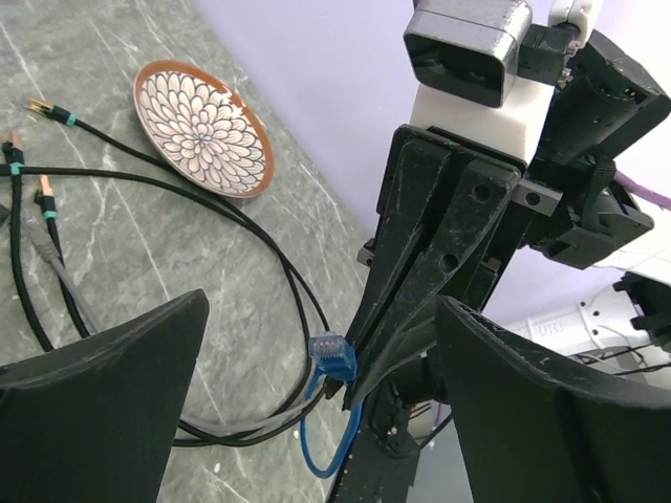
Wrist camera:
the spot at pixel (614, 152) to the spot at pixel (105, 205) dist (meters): 0.43
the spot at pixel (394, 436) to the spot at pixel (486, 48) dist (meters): 0.55
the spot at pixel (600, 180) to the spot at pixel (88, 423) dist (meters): 0.28
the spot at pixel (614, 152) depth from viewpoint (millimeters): 243
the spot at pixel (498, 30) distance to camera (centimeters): 14
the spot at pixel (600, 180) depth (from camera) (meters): 0.25
